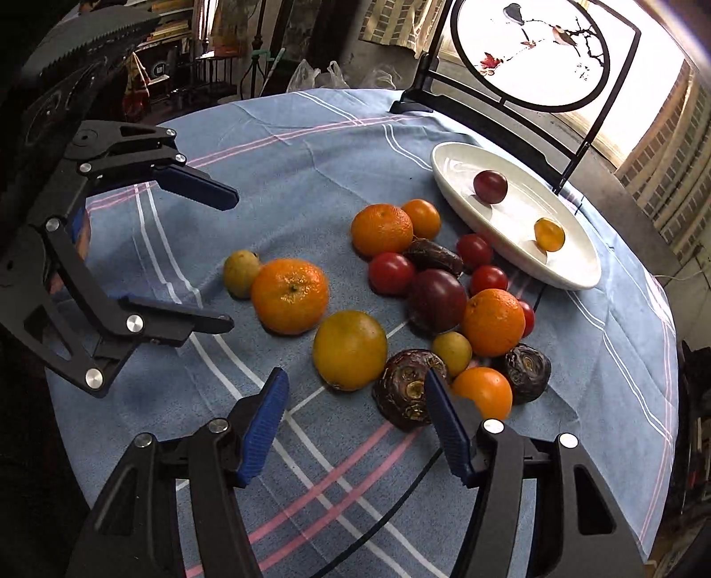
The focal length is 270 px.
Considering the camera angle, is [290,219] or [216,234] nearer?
[216,234]

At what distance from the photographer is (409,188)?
26.6 cm

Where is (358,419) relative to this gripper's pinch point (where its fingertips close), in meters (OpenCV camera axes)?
(-0.001, 0.024, 0.004)

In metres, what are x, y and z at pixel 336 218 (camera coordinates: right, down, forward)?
(-0.017, -0.067, 0.212)

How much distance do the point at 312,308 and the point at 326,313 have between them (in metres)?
0.026

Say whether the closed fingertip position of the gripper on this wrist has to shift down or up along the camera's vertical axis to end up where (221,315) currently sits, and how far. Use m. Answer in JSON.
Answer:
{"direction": "up", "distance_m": 0.031}

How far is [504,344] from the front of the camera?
5.86 inches

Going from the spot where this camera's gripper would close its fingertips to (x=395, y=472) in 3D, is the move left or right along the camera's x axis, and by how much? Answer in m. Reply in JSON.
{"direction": "right", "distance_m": 0.018}

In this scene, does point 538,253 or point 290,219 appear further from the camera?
point 538,253

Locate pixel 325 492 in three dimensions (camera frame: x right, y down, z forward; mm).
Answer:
(-15, 91, 108)

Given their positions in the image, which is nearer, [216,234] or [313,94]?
[216,234]

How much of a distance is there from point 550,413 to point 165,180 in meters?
0.300

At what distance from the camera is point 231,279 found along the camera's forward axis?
0.148 m

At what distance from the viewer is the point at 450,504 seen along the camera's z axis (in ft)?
0.372

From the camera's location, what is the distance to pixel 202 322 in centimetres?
10.6

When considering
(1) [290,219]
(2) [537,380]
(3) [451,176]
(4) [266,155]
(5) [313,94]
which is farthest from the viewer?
(5) [313,94]

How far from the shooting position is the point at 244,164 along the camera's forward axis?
0.236 meters

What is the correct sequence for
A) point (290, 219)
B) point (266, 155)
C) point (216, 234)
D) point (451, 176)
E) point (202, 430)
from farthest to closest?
point (451, 176) > point (266, 155) > point (290, 219) > point (216, 234) > point (202, 430)

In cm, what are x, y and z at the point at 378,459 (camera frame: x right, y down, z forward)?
(1.1, 7.9, 12.2)

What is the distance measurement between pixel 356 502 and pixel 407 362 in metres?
0.077

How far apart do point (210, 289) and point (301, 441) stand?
0.104 metres

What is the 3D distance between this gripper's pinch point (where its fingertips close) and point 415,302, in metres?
0.059

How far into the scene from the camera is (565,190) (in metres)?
0.435

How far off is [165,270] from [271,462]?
0.140 metres

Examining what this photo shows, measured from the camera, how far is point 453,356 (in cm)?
14.7

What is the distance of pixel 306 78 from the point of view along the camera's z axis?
91.8 centimetres

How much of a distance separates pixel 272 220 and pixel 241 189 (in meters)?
0.053
